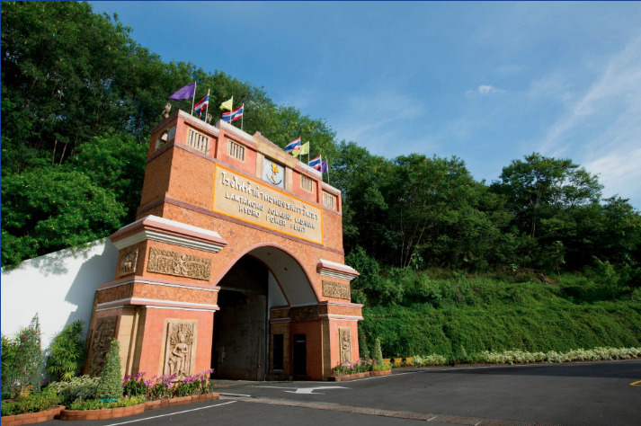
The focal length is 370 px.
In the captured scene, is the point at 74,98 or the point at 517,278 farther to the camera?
the point at 517,278

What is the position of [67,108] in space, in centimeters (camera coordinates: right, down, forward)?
(-1230, -510, 1812)

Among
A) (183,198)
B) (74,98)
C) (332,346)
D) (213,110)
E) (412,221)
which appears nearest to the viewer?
(183,198)

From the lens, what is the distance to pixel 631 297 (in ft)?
80.7

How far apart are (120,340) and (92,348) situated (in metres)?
1.23

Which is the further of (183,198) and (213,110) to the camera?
(213,110)

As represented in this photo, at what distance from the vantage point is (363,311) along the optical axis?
1956 cm

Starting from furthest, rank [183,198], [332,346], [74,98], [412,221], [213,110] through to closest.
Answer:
[412,221] → [213,110] → [74,98] → [332,346] → [183,198]

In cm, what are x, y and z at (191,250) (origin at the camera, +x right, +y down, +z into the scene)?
(-331, 96, 953)

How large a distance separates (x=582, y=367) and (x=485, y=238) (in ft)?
47.2

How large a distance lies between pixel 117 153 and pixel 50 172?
279 cm

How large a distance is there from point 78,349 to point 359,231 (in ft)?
68.9

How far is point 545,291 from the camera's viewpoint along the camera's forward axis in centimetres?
2506

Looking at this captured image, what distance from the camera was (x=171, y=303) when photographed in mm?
8719

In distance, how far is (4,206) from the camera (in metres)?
11.7

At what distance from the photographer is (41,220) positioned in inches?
444

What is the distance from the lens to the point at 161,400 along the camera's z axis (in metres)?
7.61

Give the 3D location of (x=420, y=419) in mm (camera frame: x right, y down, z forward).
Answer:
(1610, 3329, 6008)

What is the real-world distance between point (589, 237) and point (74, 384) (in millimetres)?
35013

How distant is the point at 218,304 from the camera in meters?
16.2

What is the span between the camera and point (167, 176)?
10.1 metres

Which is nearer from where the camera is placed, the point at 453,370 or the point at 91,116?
the point at 453,370

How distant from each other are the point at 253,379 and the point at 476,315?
1260 centimetres
